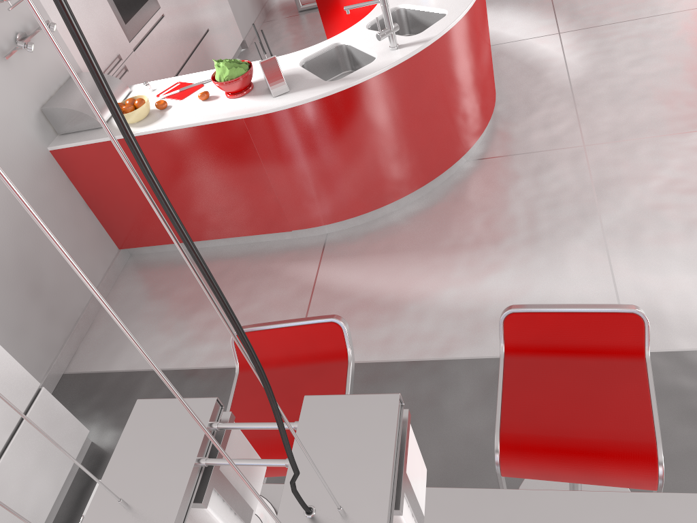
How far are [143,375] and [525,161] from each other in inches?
97.4

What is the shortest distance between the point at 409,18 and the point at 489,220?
129 centimetres

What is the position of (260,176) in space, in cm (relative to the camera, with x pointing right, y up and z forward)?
(-48, 46, 329)

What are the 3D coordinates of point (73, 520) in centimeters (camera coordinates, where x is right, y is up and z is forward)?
(-120, -113, 263)

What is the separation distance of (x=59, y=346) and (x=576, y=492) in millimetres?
2965

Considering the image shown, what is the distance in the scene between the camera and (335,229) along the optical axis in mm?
3580

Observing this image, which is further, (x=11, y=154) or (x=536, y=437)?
(x=11, y=154)

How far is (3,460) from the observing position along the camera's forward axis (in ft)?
7.80

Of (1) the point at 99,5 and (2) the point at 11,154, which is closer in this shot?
(2) the point at 11,154

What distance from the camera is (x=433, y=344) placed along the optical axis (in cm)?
280

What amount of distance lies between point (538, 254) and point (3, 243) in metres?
2.69

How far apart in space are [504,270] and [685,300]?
2.62ft

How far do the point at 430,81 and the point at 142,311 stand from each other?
6.83ft

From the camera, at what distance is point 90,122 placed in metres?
3.35

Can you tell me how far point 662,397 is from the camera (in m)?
2.33

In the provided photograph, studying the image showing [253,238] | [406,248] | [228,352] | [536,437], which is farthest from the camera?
[253,238]

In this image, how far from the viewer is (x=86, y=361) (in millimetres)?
3342

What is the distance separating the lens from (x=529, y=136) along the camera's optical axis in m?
3.76

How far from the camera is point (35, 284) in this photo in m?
3.21

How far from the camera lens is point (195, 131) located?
10.3 feet

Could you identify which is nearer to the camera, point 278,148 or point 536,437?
point 536,437

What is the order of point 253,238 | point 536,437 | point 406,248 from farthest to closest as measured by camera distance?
point 253,238
point 406,248
point 536,437

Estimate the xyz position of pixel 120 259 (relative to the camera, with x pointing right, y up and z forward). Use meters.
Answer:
(-1.46, 0.01, 3.87)
